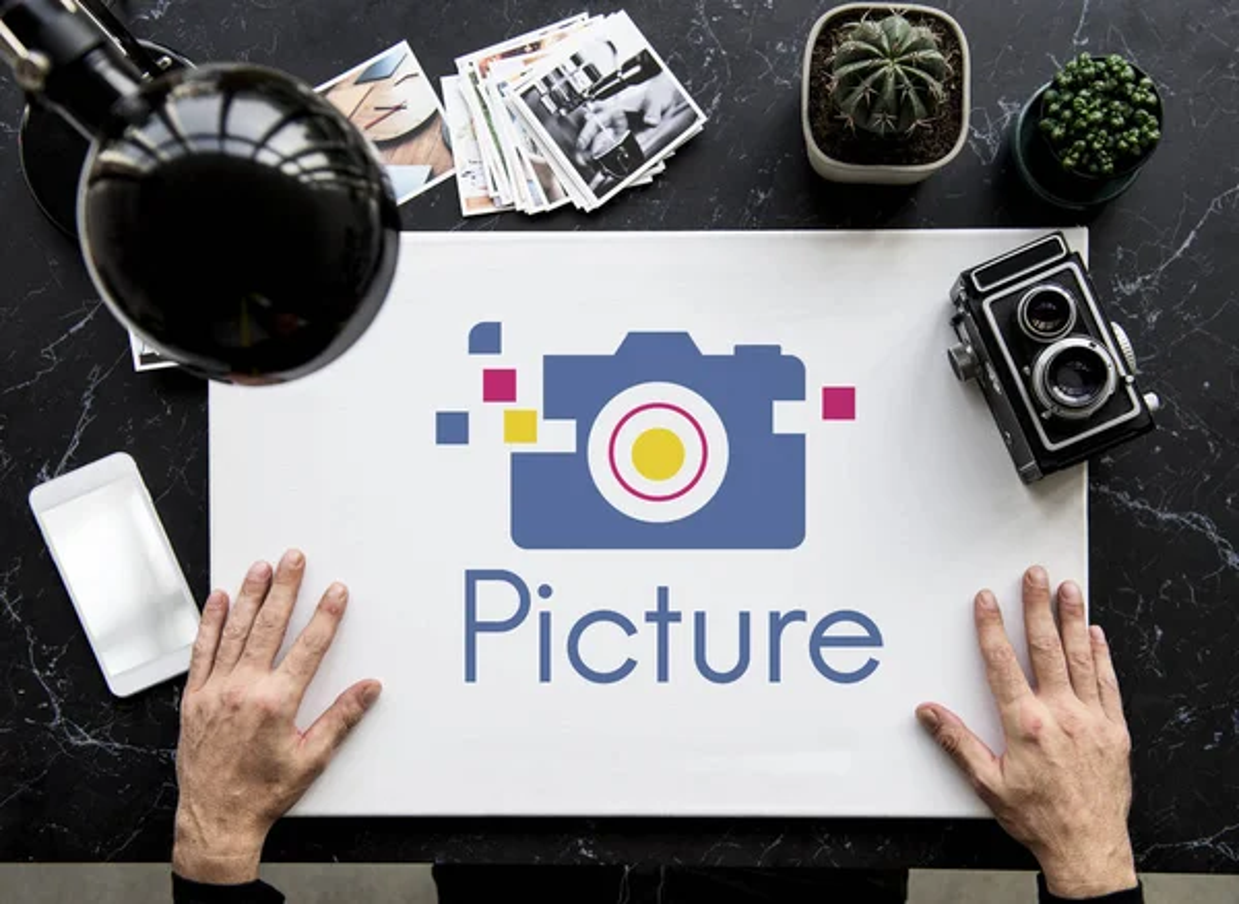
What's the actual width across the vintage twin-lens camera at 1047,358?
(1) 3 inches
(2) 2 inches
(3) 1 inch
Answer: 1
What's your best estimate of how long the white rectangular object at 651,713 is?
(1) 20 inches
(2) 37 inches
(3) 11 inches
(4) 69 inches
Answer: 1
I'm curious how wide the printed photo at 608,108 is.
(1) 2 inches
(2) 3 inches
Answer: 2
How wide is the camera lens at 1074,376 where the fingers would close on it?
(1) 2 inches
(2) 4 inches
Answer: 1
